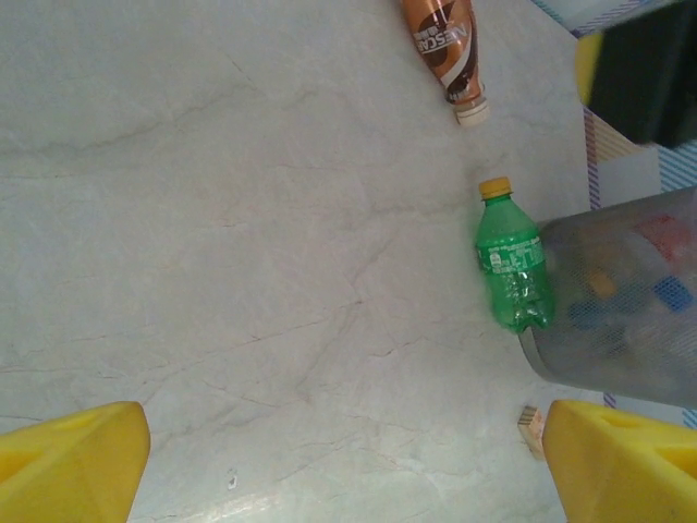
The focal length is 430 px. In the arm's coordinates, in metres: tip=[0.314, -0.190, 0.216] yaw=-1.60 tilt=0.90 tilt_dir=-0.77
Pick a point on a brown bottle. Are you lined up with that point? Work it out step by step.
Brown bottle: at (441, 49)
Spot straight below the gripper: (122, 370)
Offset right in the image ≈ 0.245 m
Offset up in the image ≈ 0.283 m
Image right, in the arm's axes = (cos(yaw), sin(yaw)) = (cos(-1.60), sin(-1.60)) = (-0.029, -1.000)
Image up, in the arm's axes = (-sin(yaw), cos(yaw)) = (1.000, -0.029)
Move = offset right × image right + offset up × image up = 0.245 × (-0.029, -1.000) + 0.283 × (1.000, -0.029) = (0.276, -0.253) m
Goal = tip + move = (0.314, -0.190) + (0.276, -0.253) = (0.590, -0.443) m
Length of the move = √(0.276² + (-0.253)²) = 0.374 m
Lined up (within 0.02 m)? 0.374 ≥ 0.02, so no
